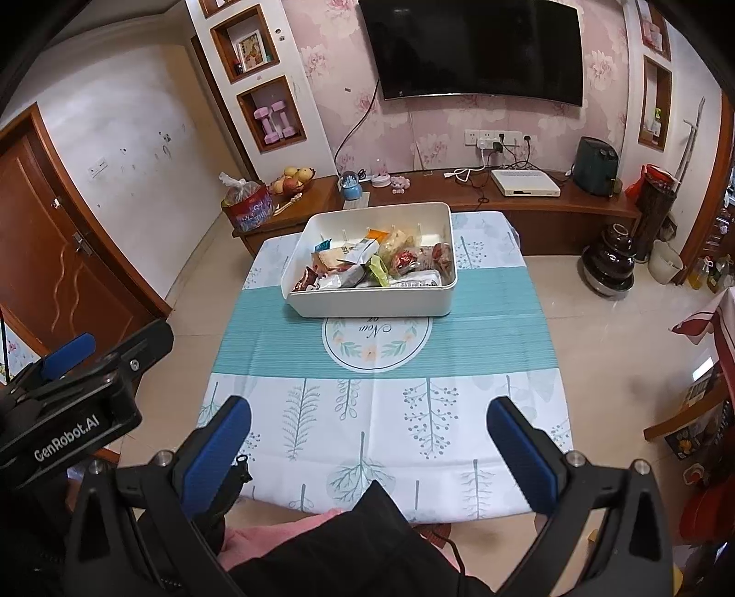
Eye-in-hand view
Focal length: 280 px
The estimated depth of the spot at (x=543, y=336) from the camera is 406 mm.
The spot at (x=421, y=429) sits 371 mm from the camera.
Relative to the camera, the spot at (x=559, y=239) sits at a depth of 1216 mm.
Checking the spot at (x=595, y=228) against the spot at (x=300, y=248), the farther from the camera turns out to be the spot at (x=595, y=228).
